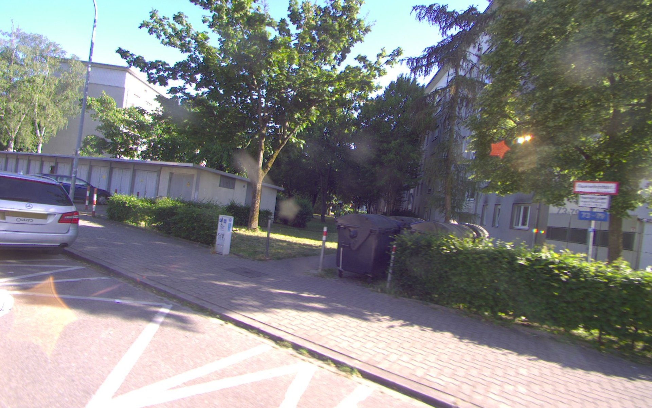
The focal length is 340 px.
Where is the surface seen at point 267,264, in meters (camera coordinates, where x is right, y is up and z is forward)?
(-1.45, -1.19, 8.10)

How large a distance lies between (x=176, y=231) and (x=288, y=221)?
12.9m

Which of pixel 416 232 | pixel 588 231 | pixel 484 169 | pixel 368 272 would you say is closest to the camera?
pixel 416 232

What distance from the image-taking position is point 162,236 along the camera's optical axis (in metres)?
10.3

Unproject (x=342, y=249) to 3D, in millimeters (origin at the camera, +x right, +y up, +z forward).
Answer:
(323, -761, 7320)

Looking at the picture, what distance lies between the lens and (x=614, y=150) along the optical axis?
7.10m

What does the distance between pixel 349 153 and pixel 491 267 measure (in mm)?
26587

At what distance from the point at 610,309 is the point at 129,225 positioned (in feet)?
42.5

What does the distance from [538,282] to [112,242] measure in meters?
9.11

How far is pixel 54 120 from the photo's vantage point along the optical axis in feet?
131

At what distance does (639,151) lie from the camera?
7.06 meters

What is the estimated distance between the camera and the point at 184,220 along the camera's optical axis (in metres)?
9.86

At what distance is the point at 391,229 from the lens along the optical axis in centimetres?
749

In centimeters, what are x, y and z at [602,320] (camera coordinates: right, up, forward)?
(391, -147, 477)

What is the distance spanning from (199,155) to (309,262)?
23403 millimetres

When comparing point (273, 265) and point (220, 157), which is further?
point (220, 157)

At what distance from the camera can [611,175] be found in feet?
23.5

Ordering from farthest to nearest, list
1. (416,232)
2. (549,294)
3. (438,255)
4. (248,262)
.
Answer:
(248,262)
(416,232)
(438,255)
(549,294)

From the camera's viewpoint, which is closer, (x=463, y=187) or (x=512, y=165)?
(x=512, y=165)

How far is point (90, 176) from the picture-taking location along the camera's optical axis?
77.3 ft

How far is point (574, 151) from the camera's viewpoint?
749cm

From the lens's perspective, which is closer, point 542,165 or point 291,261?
point 542,165

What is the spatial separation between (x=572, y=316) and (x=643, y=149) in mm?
4435
